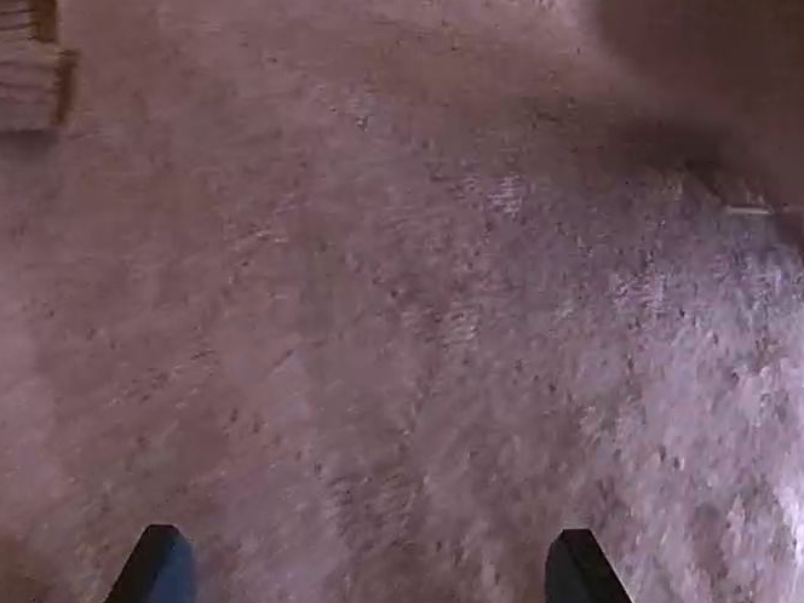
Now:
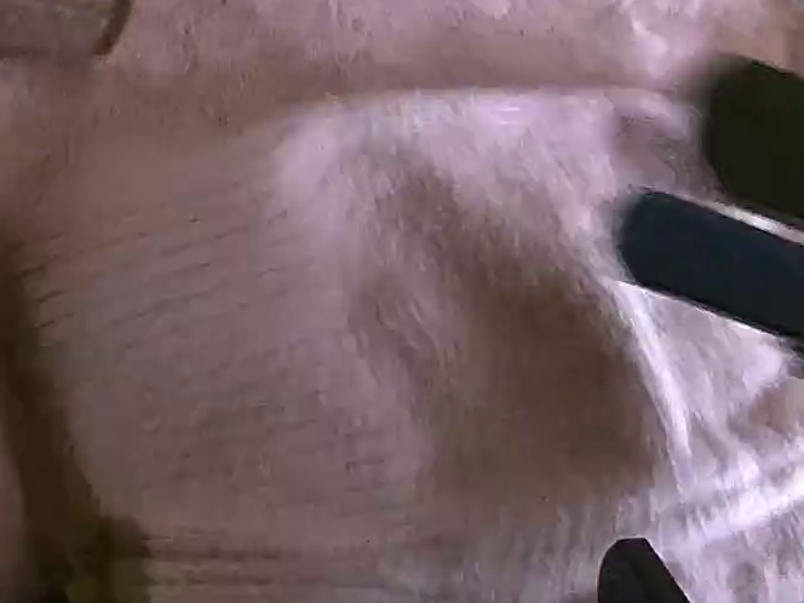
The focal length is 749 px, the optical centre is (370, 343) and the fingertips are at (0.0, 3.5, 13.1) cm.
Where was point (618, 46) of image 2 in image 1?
[552, 44]
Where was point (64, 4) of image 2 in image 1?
[20, 89]
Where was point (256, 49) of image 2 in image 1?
[200, 99]
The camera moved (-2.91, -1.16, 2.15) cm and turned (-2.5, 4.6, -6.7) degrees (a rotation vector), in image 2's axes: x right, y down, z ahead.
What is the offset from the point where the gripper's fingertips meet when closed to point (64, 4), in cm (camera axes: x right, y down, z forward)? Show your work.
Match in image 1: (20, 89)
Lens distortion: too large to triangulate
Estimated depth ≈ 13.3 cm
Right of the camera ≈ -6.3 cm
Down from the camera ≈ -7.0 cm
Offset = (right, down, depth) - fingertips = (-6.3, -7.0, 13.3) - (0.0, 3.5, 13.1) = (-6.3, -10.5, 0.2) cm
Would closing now pinch that exact spot? no
